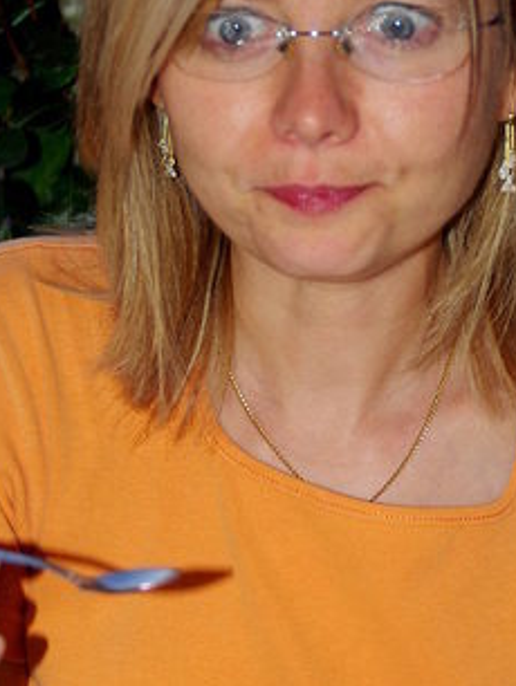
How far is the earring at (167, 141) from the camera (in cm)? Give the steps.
Edges: (158, 110), (173, 180)
Real size ~ 3.0 cm
Apparent size = sqrt((173 - 158)**2 + (180 - 110)**2) = 72 px
Focal length ~ 3060 px
Distance from the camera = focal length * real size / apparent size = 3060 * 3.0 / 72 = 127.5 cm
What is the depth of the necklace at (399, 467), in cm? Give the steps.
Edges: (227, 374), (452, 360)
Real size ~ 9.4 cm
Apparent size = sqrt((452 - 227)**2 + (374 - 360)**2) = 225 px
Distance from the camera = focal length * real size / apparent size = 3060 * 9.4 / 225 = 127.8 cm
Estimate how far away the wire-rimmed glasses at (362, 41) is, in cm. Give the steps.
Edges: (180, 49), (471, 49)
Real size ~ 11.6 cm
Apparent size = 471 - 180 = 291 px
Distance from the camera = focal length * real size / apparent size = 3060 * 11.6 / 291 = 122.0 cm
